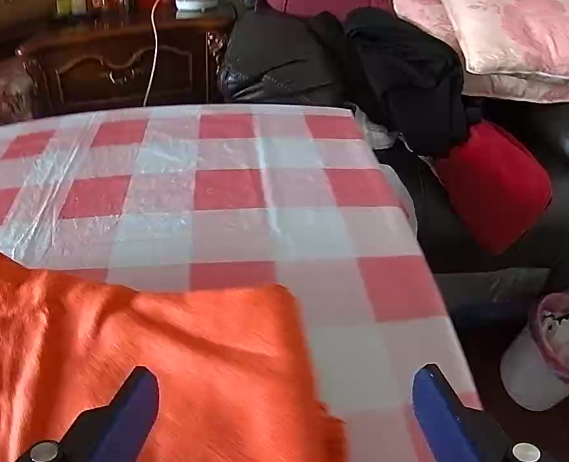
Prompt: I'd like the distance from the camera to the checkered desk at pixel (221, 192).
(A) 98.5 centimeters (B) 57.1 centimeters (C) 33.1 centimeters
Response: (C)

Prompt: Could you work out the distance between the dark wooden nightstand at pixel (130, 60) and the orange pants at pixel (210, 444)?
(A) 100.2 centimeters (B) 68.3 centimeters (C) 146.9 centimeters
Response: (A)

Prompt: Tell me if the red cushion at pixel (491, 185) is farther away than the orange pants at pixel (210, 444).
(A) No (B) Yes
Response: (B)

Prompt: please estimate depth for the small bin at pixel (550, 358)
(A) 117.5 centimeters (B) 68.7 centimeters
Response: (B)

